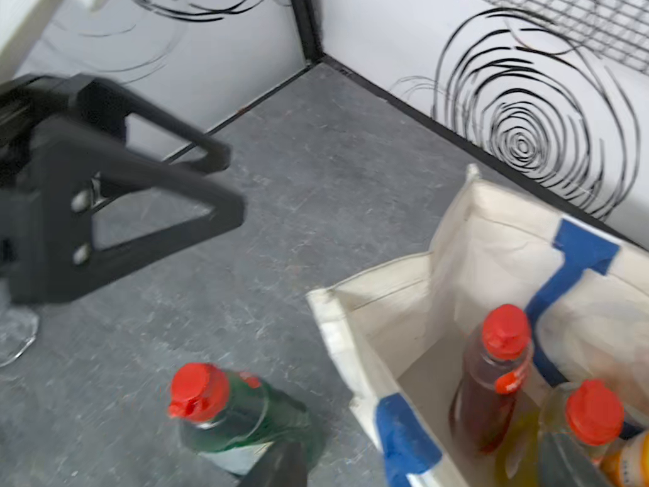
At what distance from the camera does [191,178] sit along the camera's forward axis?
20.2 centimetres

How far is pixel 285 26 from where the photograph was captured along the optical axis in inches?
29.28

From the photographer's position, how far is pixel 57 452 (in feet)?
1.612

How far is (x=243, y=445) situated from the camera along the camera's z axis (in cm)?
31.7

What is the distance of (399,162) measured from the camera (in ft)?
1.968

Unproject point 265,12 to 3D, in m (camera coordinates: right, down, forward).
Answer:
(-0.090, -0.355, 0.710)

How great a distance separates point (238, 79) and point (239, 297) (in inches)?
15.12

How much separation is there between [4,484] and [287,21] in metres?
0.663

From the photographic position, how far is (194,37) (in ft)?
2.198

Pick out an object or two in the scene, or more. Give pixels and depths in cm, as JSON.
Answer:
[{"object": "dark red bottle", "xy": [492, 387], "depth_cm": 27.5}, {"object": "yellow-green bottle", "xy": [592, 414], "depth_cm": 21.4}, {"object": "dark green bottle", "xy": [234, 414], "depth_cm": 29.7}]

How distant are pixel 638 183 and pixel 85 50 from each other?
0.709m

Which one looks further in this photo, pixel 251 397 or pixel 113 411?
pixel 113 411

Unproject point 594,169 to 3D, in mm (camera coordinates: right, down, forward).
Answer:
(347, -88, 476)

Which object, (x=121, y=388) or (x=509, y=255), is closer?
(x=509, y=255)

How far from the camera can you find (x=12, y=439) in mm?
508

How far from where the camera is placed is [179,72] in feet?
2.249

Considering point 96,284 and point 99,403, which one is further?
point 99,403

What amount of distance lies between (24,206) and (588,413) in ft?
0.901
